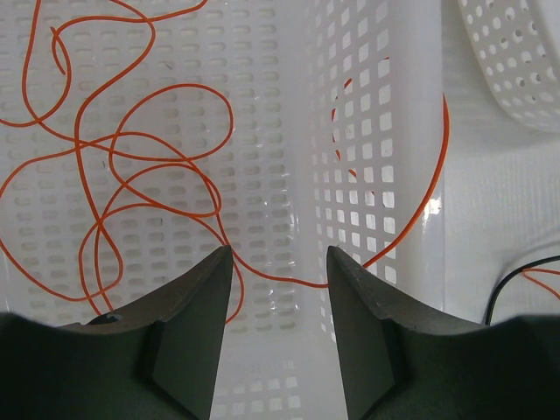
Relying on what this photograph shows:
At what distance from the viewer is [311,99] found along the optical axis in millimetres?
204

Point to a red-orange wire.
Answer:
(446, 140)

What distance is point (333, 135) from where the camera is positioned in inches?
7.15

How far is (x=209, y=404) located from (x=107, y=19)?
0.217 m

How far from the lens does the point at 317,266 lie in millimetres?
230

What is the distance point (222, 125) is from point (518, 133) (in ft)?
0.654

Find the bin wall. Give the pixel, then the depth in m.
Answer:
[350, 175], 0.171 m

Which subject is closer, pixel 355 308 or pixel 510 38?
pixel 355 308

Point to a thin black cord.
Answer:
(516, 273)

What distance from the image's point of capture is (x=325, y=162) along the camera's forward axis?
0.641ft

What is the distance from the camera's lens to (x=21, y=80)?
0.668 feet

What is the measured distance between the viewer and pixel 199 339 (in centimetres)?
9.5

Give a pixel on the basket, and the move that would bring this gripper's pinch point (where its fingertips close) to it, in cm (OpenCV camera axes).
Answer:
(516, 60), offset (12.6, -9.9, 3.0)

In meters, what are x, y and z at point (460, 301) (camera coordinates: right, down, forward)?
(0.127, 0.061, 0.243)

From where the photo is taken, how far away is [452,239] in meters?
0.238

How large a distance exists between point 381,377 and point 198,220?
0.169m

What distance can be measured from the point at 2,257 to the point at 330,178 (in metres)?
0.209

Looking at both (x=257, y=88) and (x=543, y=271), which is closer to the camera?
(x=257, y=88)

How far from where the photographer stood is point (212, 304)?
111mm

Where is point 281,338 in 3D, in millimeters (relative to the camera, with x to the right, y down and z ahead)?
(0, 84, 235)

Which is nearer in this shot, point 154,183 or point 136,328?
point 136,328
